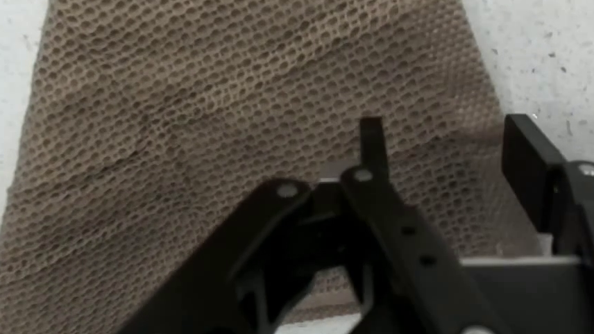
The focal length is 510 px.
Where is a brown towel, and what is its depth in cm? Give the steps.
Position in the image: (257, 19)
Opposite edges: (30, 98), (495, 98)
Size in the image = 495 - 30 = 465 px
Actual size ≈ 19.2 cm
Distance = focal length * actual size / size in the image = 510 * 19.2 / 465 = 21.1 cm
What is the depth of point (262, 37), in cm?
20.1
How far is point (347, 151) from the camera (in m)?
0.206
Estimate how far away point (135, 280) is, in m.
0.242
